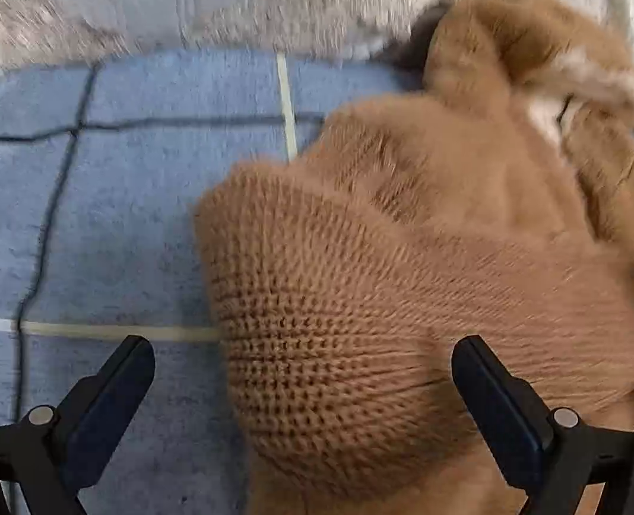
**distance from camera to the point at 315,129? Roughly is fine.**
About 25 centimeters.

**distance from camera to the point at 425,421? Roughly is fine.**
About 10 centimeters.

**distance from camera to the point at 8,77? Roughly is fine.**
About 23 centimeters.

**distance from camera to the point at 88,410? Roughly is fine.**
About 7 centimeters.

